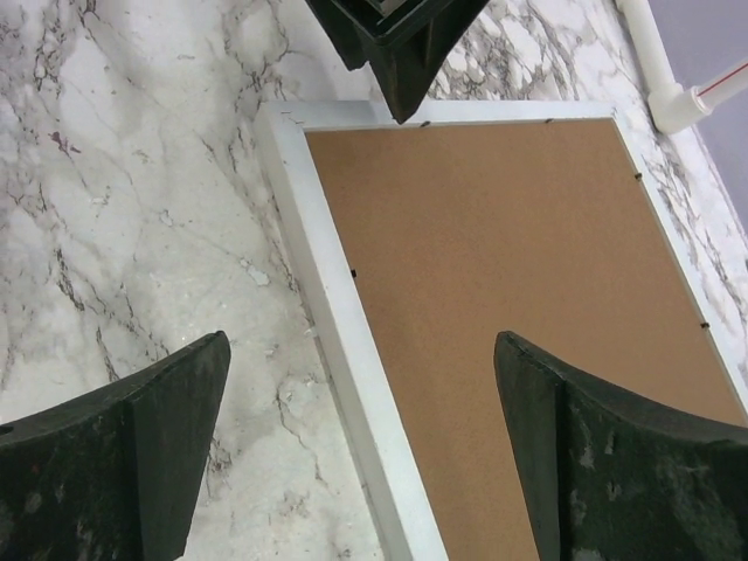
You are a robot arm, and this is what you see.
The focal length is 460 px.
1. The brown fibreboard backing within 35 centimeters of the fingers' ends?
yes
2. The white frame bar within 20 centimeters of the fingers' ends?
yes
